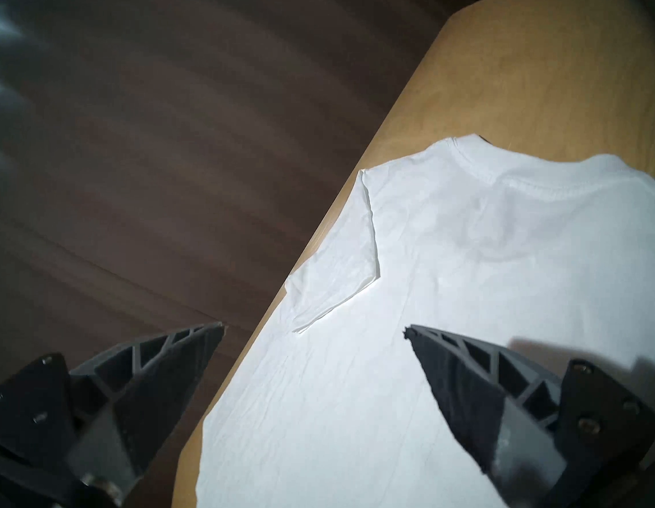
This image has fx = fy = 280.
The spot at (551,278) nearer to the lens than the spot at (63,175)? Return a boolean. True
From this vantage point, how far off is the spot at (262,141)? About 884 millimeters
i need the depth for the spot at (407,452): About 166 millimeters
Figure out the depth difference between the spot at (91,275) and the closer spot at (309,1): About 212 millimeters
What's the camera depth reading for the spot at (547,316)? About 134 millimeters
